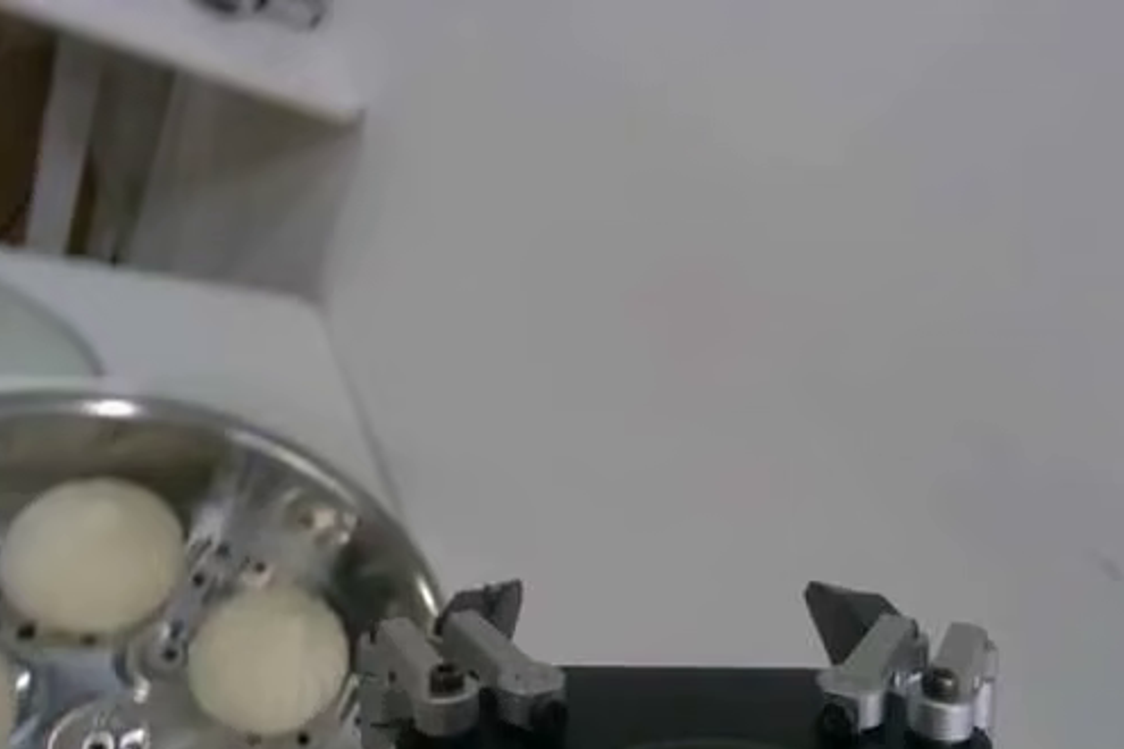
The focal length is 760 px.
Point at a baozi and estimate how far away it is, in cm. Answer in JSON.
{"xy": [269, 657], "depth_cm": 36.7}
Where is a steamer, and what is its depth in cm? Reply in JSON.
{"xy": [305, 457], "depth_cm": 41.5}
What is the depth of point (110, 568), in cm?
35.0
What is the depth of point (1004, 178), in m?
0.33
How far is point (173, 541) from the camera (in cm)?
38.0
